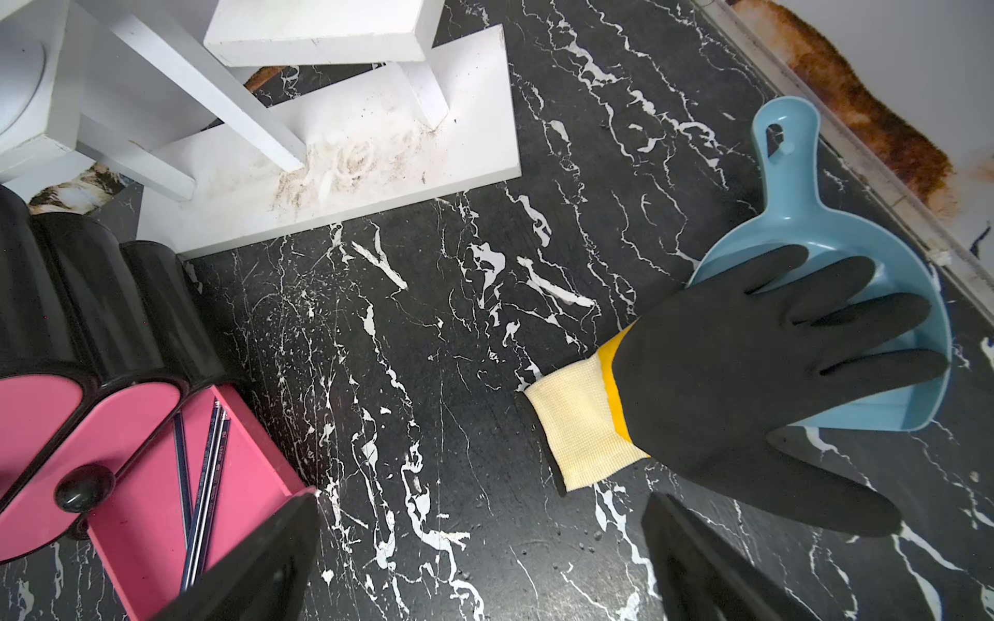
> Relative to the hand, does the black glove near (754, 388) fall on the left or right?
Right.
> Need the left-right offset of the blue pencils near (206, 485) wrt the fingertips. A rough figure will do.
Left 26 cm.
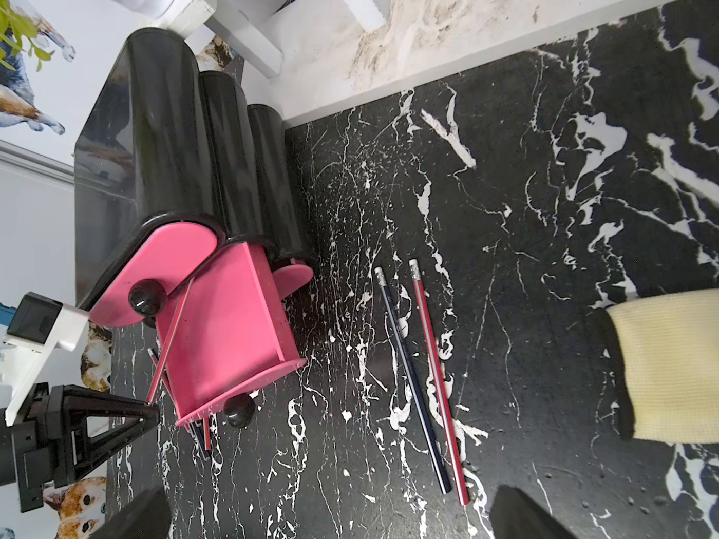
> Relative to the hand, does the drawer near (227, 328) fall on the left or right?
Left.
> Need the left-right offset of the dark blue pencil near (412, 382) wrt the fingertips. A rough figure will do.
Right 7 cm.
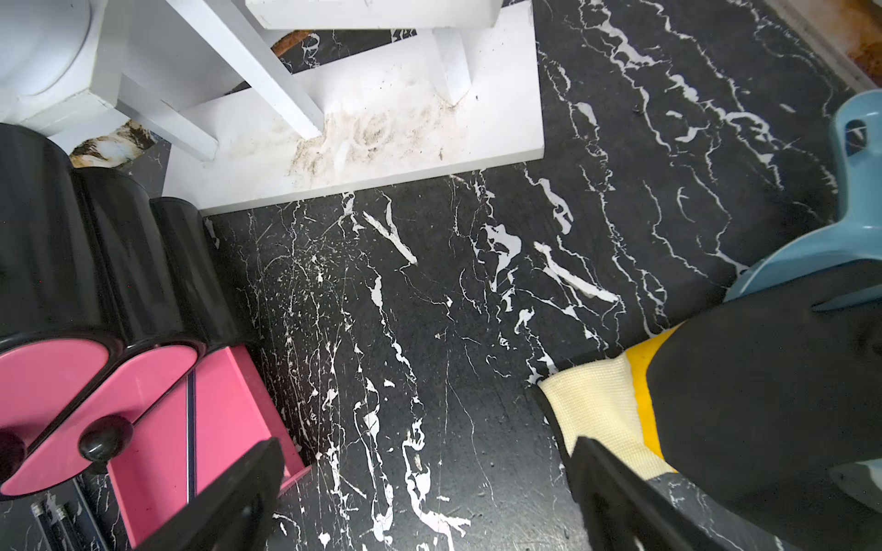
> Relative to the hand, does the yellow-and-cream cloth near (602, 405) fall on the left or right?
Right.
